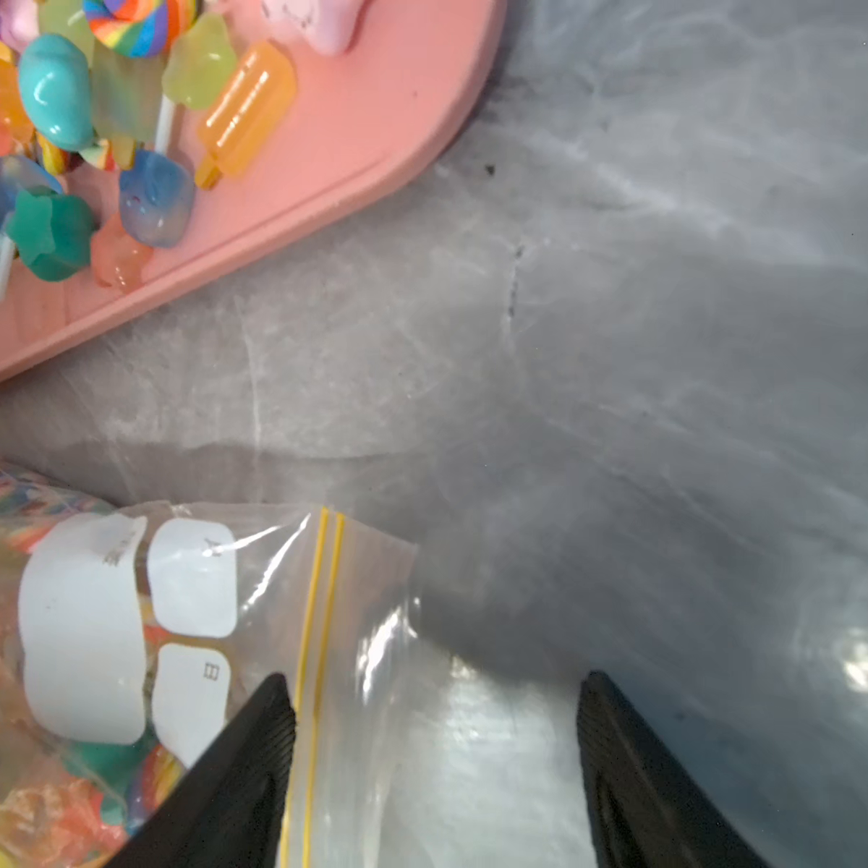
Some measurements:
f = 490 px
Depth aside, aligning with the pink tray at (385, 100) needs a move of 1.2 cm to the left and 9.9 cm up.
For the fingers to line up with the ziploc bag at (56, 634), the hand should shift 9.0 cm to the left.
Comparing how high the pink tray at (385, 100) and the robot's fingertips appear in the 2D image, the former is higher.
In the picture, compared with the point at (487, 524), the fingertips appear lower.
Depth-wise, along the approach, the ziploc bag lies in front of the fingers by 1.8 cm.
